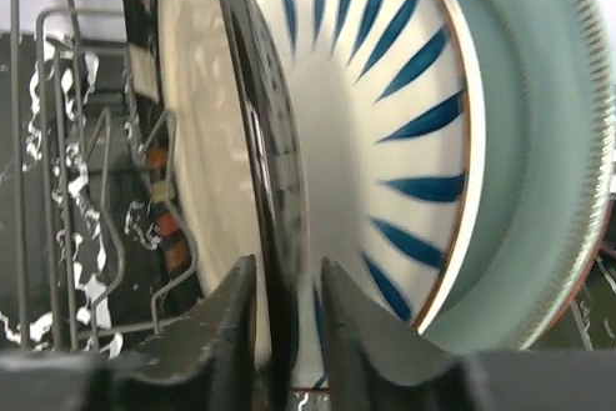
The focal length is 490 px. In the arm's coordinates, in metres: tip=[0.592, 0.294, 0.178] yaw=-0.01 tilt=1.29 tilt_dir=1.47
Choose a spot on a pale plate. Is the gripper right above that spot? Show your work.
Pale plate: pixel (362, 16)
Where the gripper would land: (211, 342)
Error right in the image ≈ 0.026 m
Error up in the image ≈ 0.098 m
Image right, in the arm's axes = (cos(yaw), sin(yaw)) = (cos(-0.01), sin(-0.01)) = (1.000, -0.010)
Image up, in the arm's axes = (-sin(yaw), cos(yaw)) = (0.010, 1.000)
Move = error right × image right + error up × image up = 0.026 × (1.000, -0.010) + 0.098 × (0.010, 1.000) = (0.027, 0.098) m
New position = tip + move = (0.592, 0.294) + (0.027, 0.098) = (0.619, 0.392) m
Length of the move = √(0.027² + 0.098²) = 0.102 m
Lined up (within 0.02 m)? 0.102 ≥ 0.02, so no
